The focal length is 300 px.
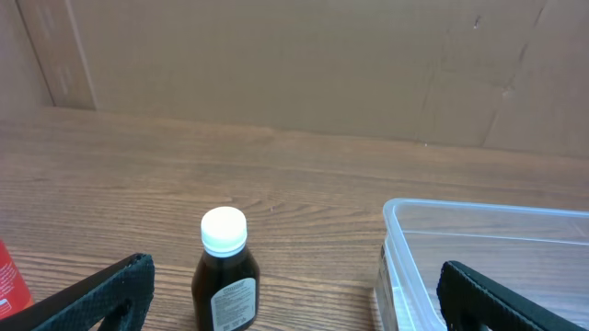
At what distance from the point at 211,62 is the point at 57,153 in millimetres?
291

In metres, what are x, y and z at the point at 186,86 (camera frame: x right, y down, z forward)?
(-0.212, -0.155, 0.580)

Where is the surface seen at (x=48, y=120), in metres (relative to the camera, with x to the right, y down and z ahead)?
(-0.473, -0.087, 0.566)

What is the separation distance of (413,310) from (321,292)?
0.12m

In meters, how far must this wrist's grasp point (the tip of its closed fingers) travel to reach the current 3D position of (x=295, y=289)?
0.21

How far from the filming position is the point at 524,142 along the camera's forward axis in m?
0.61

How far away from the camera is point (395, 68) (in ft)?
1.79

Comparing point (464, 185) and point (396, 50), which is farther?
point (396, 50)

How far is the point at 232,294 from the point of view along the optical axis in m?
0.21

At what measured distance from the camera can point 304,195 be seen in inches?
16.58

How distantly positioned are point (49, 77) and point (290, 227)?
1.912ft

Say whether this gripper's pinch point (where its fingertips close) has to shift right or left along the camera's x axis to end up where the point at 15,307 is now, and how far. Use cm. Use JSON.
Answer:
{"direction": "left", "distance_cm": 16.2}

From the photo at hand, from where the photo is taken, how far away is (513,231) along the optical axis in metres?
0.27

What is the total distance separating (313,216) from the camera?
0.38 metres

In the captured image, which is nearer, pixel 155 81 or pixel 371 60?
pixel 371 60

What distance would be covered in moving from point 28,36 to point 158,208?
468 mm

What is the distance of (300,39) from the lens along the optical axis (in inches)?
20.80

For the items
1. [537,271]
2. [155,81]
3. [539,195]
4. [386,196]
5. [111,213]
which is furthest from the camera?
[155,81]

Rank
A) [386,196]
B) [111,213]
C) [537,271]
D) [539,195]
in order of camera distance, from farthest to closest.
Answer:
1. [539,195]
2. [386,196]
3. [111,213]
4. [537,271]

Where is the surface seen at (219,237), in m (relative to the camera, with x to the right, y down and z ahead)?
(-0.048, 0.045, 0.189)

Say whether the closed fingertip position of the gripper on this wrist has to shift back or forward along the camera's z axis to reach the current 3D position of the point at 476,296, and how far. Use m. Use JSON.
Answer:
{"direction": "back", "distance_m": 0.019}

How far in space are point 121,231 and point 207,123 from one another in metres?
0.32

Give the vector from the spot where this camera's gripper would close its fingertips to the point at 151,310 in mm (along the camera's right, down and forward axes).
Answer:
(-123, 91, 160)

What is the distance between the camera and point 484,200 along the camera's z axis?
0.45m

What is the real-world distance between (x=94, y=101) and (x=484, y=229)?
2.290 feet

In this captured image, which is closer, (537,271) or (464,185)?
(537,271)

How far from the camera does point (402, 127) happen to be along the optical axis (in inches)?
23.74
